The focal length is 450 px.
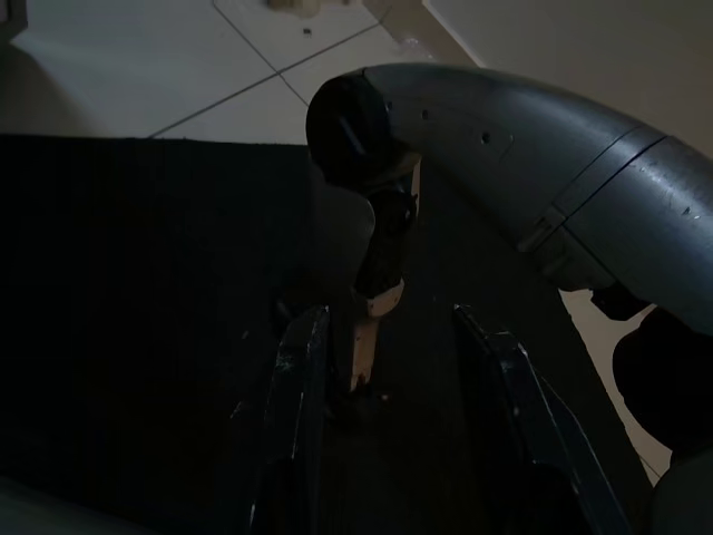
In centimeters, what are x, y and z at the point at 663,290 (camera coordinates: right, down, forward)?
(13.8, 1.1, 20.2)

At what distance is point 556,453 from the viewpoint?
6.7 cm

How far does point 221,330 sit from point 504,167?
0.385 metres

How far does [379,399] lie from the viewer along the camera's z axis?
58.9 cm

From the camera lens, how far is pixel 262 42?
0.785m

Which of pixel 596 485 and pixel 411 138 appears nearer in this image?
pixel 596 485

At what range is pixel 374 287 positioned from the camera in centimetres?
41.7

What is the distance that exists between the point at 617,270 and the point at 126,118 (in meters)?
0.596

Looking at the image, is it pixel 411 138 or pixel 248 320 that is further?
pixel 248 320

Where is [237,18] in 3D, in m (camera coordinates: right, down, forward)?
(-0.213, -0.434, 0.775)

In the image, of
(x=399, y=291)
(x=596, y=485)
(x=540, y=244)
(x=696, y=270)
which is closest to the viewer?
(x=596, y=485)

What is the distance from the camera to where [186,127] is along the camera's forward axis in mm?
626

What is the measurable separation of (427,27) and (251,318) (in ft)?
2.382

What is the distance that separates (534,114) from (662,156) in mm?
66

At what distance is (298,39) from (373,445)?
71.5 centimetres

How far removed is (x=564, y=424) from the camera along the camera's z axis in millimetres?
71

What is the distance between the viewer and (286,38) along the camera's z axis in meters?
0.817

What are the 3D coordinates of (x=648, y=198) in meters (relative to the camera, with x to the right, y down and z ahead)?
(0.131, -0.030, 0.201)

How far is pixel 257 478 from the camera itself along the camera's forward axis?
0.209ft

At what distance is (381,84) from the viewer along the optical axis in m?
0.323

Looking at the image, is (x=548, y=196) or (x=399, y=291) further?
(x=399, y=291)

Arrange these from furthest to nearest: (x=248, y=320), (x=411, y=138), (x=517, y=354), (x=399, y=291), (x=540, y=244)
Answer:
(x=248, y=320) → (x=399, y=291) → (x=411, y=138) → (x=540, y=244) → (x=517, y=354)

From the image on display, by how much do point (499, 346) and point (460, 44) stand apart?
0.969 meters
